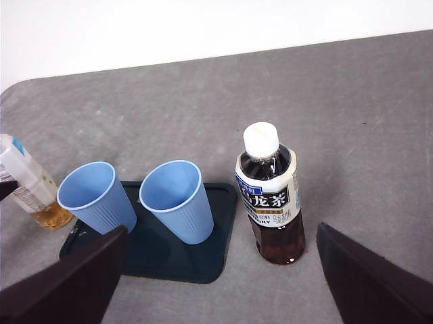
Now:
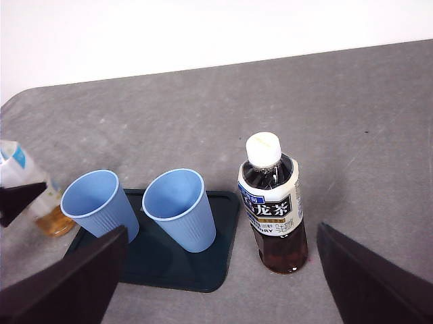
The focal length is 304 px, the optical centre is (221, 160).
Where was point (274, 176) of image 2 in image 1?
[271, 167]
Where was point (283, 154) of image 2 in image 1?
[281, 145]
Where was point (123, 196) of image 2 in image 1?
[120, 188]
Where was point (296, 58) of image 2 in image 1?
[294, 49]
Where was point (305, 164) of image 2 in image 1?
[303, 156]
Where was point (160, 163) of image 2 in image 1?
[157, 155]
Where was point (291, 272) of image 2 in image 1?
[289, 263]
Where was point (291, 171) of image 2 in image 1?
[288, 162]
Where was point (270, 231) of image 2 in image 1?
[267, 222]
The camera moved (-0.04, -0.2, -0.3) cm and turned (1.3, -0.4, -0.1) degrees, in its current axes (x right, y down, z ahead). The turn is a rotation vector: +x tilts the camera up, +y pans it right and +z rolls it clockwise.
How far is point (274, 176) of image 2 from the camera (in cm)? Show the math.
Same point in image 1: (271, 167)
Lens distortion: small
Without the rotation = (271, 167) rotated by (-1.3, 0.4, 0.1) degrees = (273, 174)
Parallax in y = 174 - 176 = -2 px, too small to triangulate
Depth by eye ≈ 27.9 cm
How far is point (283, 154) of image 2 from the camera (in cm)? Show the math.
Same point in image 1: (281, 145)
Lens distortion: small
Without the rotation = (281, 145) rotated by (-1.3, 0.4, 0.1) degrees = (283, 152)
Parallax in y = 152 - 154 = -2 px, too small to triangulate
Depth by eye ≈ 29.8 cm
